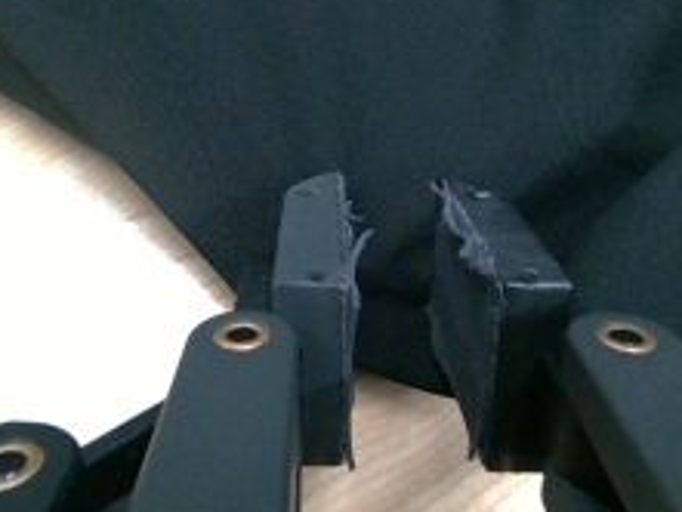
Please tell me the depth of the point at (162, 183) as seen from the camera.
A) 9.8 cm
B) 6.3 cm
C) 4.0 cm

A

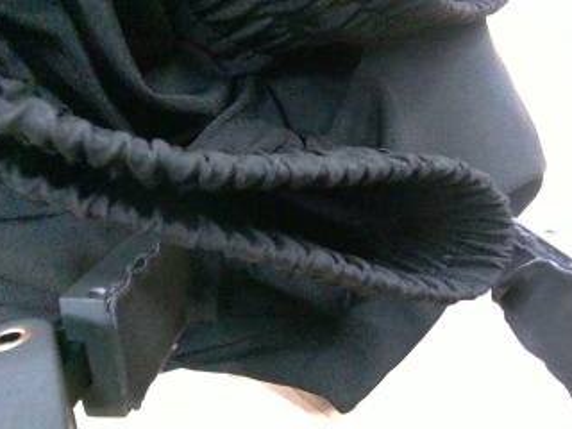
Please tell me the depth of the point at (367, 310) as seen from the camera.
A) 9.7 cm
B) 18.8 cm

A

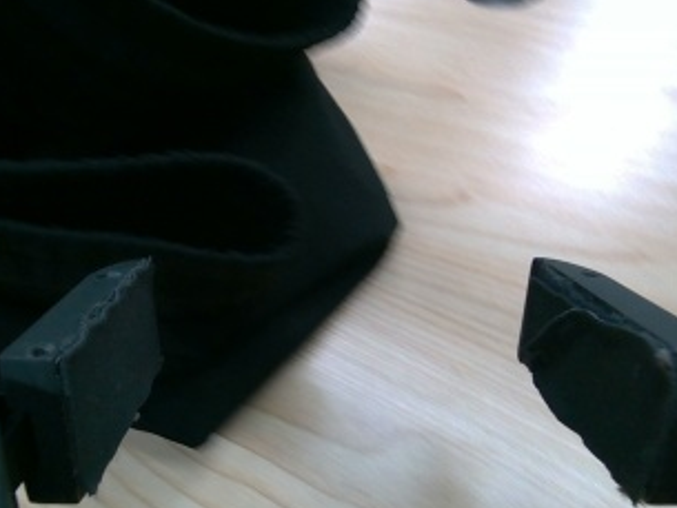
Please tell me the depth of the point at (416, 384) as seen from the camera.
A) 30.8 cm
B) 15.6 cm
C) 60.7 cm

B

